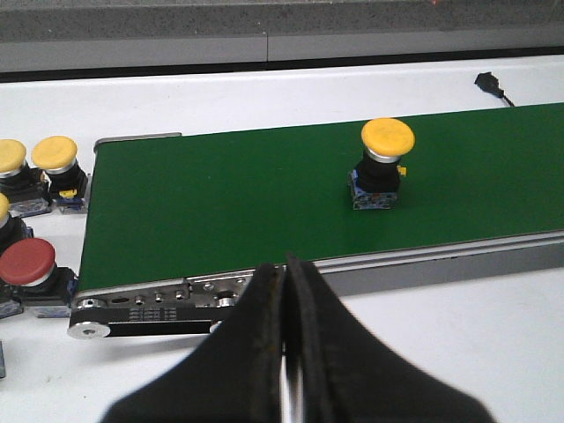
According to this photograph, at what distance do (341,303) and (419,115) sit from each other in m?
0.382

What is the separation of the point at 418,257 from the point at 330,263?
0.238 ft

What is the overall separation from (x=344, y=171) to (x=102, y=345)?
0.251 m

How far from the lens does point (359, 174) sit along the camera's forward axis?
1.137 feet

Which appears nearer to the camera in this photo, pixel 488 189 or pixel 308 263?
pixel 308 263

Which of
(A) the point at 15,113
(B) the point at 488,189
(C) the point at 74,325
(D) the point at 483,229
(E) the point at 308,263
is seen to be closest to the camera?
(E) the point at 308,263

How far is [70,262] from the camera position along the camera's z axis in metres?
0.400

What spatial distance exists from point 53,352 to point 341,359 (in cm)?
35.6

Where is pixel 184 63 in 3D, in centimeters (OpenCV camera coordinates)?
(-12.9, -16.9, 57.2)

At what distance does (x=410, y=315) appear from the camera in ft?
1.250

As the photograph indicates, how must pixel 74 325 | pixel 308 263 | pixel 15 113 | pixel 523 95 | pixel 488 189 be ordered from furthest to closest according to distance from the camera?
pixel 523 95
pixel 15 113
pixel 488 189
pixel 74 325
pixel 308 263

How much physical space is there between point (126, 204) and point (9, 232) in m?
0.100

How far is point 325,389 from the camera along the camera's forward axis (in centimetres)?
6.5

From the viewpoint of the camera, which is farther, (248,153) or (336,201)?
(248,153)

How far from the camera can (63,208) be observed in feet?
1.390

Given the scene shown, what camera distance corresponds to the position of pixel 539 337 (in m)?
0.372

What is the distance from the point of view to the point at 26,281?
0.309 m

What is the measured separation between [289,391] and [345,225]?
24.4cm

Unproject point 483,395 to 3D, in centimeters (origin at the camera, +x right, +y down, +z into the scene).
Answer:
(15.7, 15.9, 34.2)

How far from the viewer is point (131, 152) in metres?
0.394

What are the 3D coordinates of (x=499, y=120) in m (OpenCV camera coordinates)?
(0.219, -0.072, 0.440)

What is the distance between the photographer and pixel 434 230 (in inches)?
13.92

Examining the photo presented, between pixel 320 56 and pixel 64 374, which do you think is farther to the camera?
pixel 320 56
